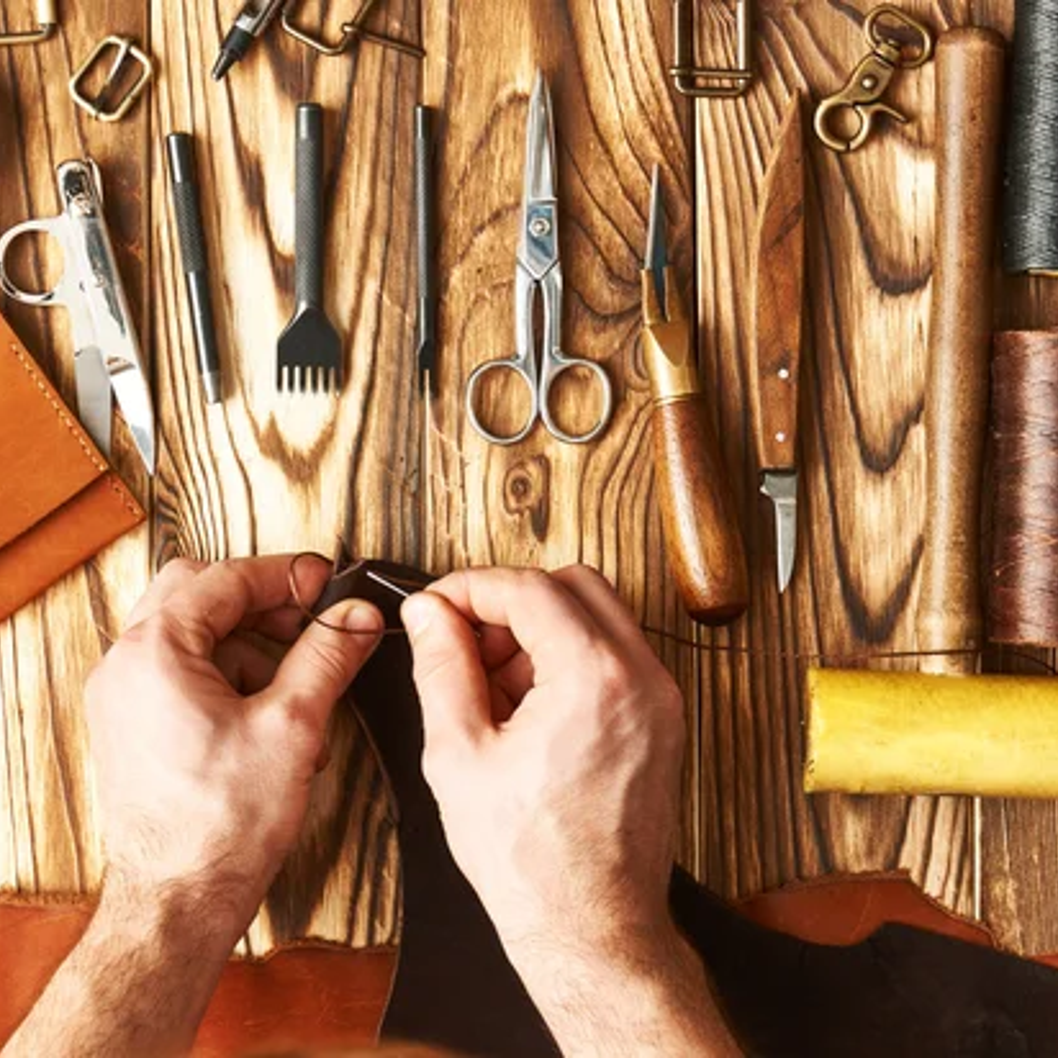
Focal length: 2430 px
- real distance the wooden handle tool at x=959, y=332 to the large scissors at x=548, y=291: 0.167 m.
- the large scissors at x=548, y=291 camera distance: 0.995 m.
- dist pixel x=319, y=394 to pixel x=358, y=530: 0.059 m.
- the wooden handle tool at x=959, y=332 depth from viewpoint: 0.977 m.
